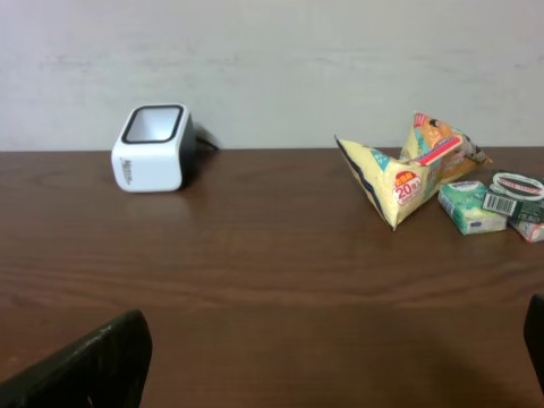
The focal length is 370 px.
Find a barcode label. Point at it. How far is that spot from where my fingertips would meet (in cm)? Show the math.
Where the fingertips would meet: at (327, 337), depth ~ 9.5 cm
Barcode label: at (499, 204), depth ~ 39.3 cm
Forward = object depth - fingertip depth = 39.3 - 9.5 = 29.8 cm
Right of the fingertips ~ 18.3 cm
Down from the fingertips ~ -3.3 cm
Total distance = sqrt(forward**2 + right**2 + down**2) = sqrt(29.8**2 + 18.3**2 + (-3.3)**2) = 35.1 cm
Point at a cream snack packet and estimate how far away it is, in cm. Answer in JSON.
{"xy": [401, 181], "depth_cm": 41.3}
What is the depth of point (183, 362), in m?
0.277
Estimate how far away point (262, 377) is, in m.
0.265
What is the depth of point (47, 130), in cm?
60.2
